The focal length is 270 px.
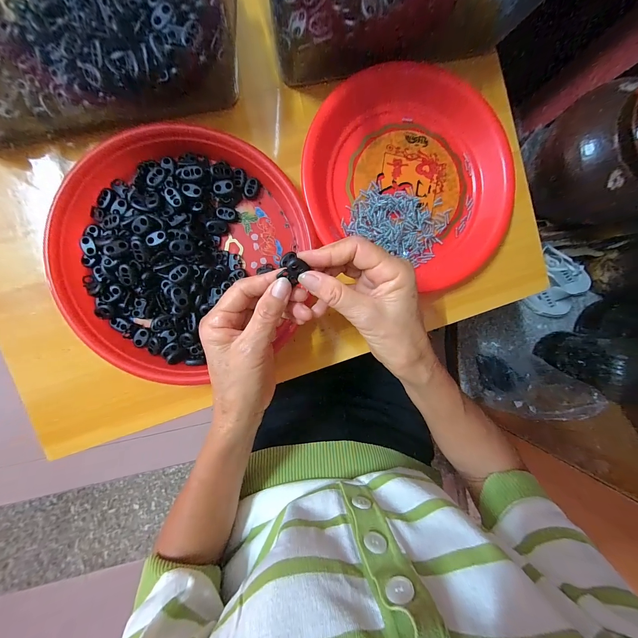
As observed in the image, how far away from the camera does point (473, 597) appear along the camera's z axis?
0.180m

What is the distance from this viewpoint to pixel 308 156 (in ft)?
0.889

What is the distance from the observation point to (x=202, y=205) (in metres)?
0.267

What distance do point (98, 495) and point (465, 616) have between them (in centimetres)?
96.6

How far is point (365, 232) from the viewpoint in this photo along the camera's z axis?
11.63 inches

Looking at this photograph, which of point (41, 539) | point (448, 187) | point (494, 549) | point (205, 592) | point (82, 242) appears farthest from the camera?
point (41, 539)

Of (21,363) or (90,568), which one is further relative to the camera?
(90,568)

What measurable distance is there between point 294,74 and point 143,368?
32.4cm

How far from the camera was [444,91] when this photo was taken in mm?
293

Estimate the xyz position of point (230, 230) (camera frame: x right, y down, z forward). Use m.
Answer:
(-0.092, -0.092, 0.283)

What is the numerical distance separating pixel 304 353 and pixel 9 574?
1160mm

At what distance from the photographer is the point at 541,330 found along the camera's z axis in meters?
0.815

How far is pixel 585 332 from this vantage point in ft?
2.511

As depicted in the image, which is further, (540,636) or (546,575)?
(546,575)

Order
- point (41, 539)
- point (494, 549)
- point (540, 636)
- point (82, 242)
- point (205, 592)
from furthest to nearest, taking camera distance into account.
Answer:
point (41, 539)
point (82, 242)
point (205, 592)
point (494, 549)
point (540, 636)

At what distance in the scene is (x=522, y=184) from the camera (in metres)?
0.321

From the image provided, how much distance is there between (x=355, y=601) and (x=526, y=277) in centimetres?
36.5

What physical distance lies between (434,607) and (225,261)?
1.015ft

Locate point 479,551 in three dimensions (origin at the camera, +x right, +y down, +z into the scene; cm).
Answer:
(11.9, 17.2, 20.2)

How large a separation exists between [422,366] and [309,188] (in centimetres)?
20.2

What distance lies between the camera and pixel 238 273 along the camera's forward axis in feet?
0.927

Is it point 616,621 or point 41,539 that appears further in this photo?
point 41,539

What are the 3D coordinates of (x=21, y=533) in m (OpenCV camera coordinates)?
(-0.816, 0.589, 0.748)
